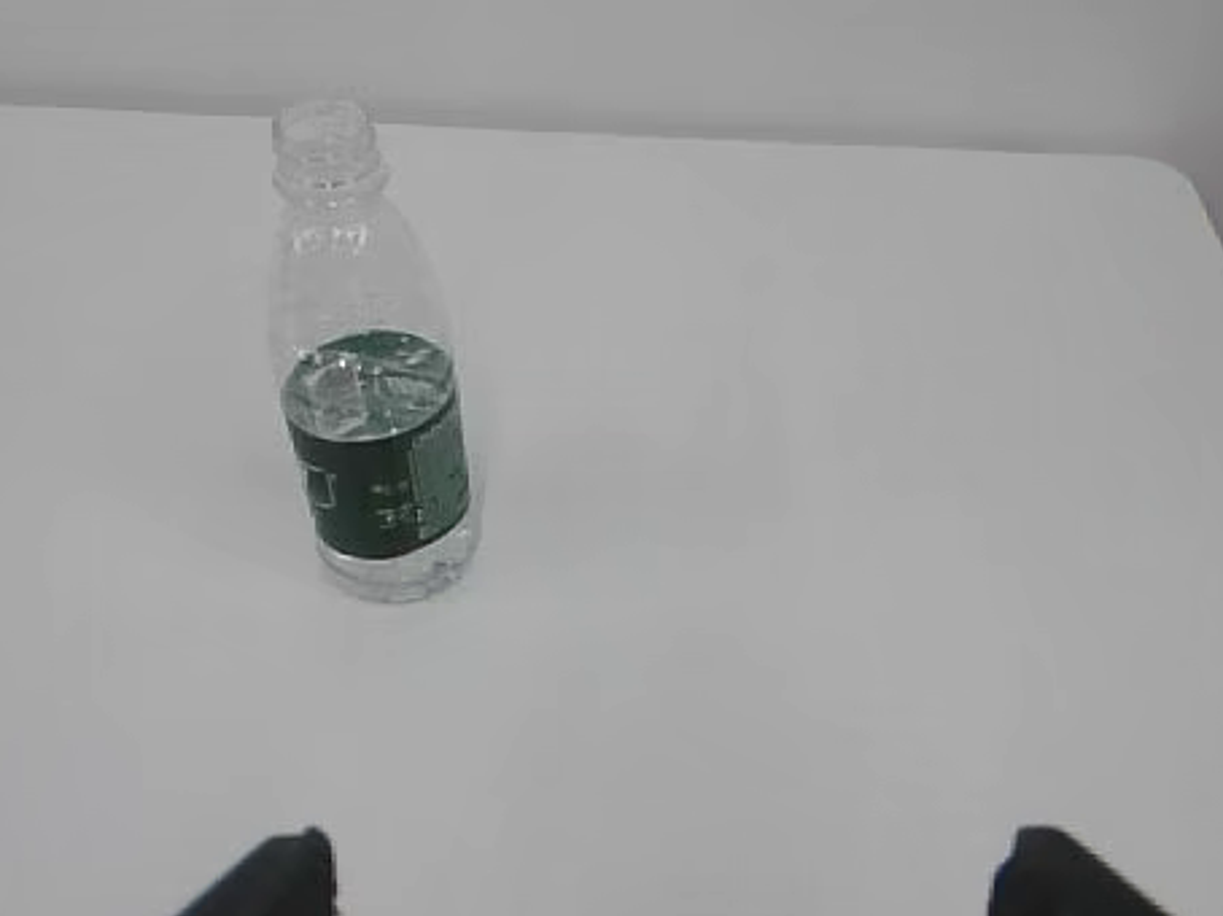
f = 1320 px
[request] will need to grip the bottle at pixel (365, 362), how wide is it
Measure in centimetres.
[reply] From the image, the width of the bottle at pixel (365, 362) is estimated at 5.5 centimetres.
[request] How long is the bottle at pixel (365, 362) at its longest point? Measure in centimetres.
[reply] At full length, the bottle at pixel (365, 362) measures close to 16.5 centimetres.
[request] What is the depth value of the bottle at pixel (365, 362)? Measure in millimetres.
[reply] The bottle at pixel (365, 362) lies at roughly 412 millimetres from the camera.
